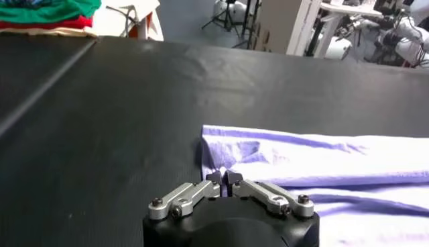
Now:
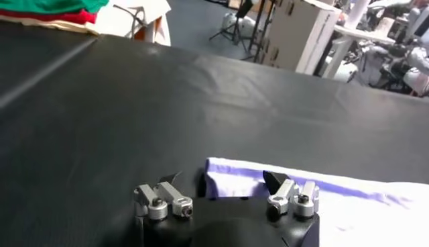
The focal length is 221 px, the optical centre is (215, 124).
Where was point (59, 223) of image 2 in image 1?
[92, 184]
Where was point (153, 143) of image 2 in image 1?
[156, 124]
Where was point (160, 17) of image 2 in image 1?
[151, 13]
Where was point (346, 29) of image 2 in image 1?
[332, 6]
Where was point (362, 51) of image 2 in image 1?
[354, 26]
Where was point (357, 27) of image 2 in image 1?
[344, 3]
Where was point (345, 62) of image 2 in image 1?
[337, 38]
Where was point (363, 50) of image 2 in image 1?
[354, 24]
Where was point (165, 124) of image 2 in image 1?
[163, 108]
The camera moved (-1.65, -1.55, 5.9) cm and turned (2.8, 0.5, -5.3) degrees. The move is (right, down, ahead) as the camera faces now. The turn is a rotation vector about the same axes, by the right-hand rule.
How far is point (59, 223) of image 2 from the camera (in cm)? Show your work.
In image 1: (92, 184)
Lens distortion: small
Without the rotation = (92, 184) rotated by (-2.8, -0.5, 5.3) degrees = (82, 184)
Parallax in y = 184 − 223 = -39 px
Pixels from centre = 184 − 124 = 60 px
Depth = (focal length × move down − pixels from centre × move ahead) ÷ parallax = (221 × (-1.55) − 60 × 5.9) ÷ (-39) = (-342.55 − 354) ÷ (-39) = -696.55 ÷ (-39) = 17.9 cm
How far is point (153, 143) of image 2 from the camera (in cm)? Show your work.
In image 1: (156, 124)
Lens distortion: small
Without the rotation = (156, 124) rotated by (-2.8, -0.5, 5.3) degrees = (154, 129)
Parallax in y = 129 − 143 = -14 px
Pixels from centre = 129 − 124 = 5 px
Depth = (focal length × move down − pixels from centre × move ahead) ÷ parallax = (221 × (-1.55) − 5 × 5.9) ÷ (-14) = (-342.55 − 29.5) ÷ (-14) = -372.05 ÷ (-14) = 26.6 cm
